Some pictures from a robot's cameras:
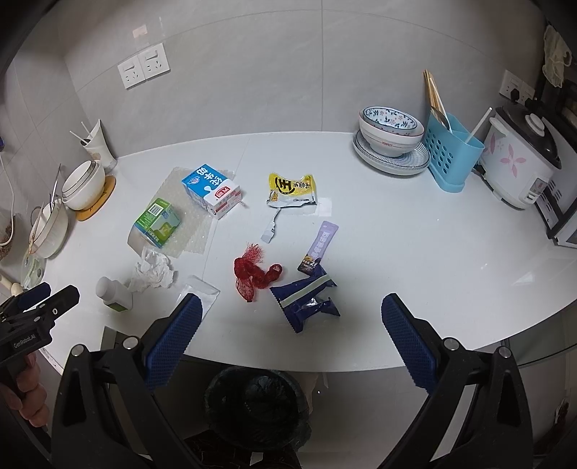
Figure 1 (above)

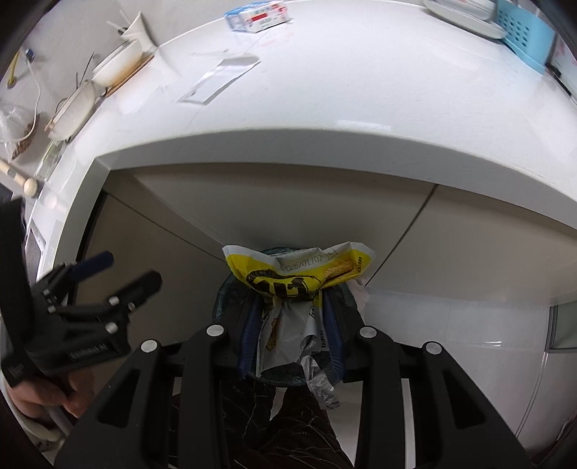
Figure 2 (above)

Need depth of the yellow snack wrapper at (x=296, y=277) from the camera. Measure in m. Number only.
0.108
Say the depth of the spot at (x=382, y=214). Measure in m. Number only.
0.239
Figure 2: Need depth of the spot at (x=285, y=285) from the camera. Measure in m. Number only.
0.105
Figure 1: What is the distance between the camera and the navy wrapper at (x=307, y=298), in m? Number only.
0.277
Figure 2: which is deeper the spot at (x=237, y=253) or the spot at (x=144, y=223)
spot at (x=144, y=223)
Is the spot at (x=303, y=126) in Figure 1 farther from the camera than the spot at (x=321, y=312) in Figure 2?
yes
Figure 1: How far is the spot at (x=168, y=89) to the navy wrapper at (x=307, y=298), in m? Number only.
0.603
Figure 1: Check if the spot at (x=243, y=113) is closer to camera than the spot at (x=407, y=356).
no
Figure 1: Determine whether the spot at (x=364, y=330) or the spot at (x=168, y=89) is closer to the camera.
spot at (x=364, y=330)
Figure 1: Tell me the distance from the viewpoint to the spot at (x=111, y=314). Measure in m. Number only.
0.290
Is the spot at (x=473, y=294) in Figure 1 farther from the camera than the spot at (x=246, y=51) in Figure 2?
yes
